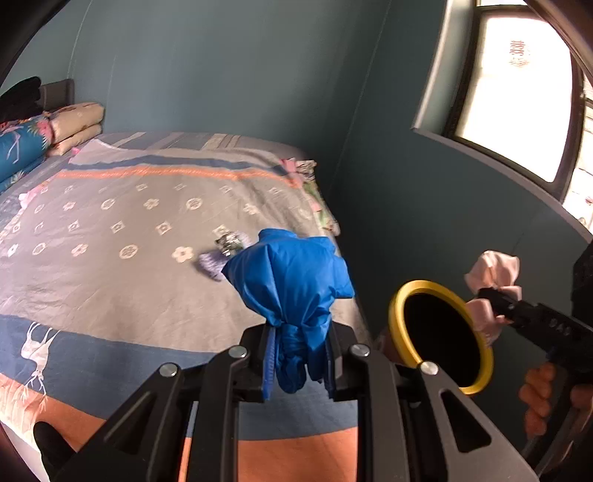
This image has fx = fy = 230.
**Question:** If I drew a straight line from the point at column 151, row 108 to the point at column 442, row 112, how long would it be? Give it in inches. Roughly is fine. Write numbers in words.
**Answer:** seventy-seven inches

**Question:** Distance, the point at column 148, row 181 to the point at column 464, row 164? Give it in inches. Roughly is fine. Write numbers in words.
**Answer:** forty-one inches

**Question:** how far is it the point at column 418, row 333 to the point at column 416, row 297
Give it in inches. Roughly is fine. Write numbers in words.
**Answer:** five inches

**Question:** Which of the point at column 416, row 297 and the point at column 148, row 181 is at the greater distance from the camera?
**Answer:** the point at column 148, row 181

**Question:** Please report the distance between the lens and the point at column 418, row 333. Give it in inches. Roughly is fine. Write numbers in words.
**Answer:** nineteen inches

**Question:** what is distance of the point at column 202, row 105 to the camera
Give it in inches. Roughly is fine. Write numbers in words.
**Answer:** fifty-two inches

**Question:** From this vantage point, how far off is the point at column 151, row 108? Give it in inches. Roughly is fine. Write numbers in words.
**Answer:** forty-nine inches

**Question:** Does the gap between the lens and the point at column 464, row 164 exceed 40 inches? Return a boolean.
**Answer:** false

